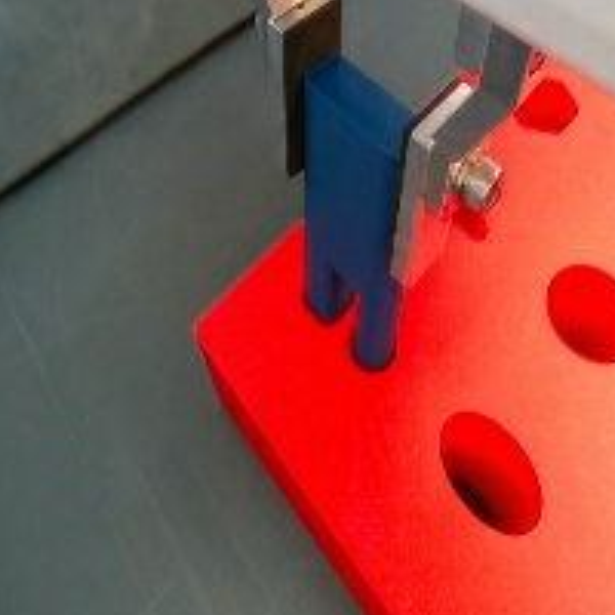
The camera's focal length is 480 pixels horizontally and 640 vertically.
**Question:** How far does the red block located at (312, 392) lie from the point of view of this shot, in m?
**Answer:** 0.182 meters

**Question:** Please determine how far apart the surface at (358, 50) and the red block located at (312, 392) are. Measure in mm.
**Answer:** 235 millimeters

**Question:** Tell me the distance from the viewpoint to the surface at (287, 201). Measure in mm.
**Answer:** 289 millimeters

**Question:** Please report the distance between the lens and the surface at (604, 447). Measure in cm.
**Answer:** 16.3 centimeters

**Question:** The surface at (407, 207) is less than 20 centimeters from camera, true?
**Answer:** yes

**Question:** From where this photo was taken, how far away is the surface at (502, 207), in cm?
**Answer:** 21.2 centimeters

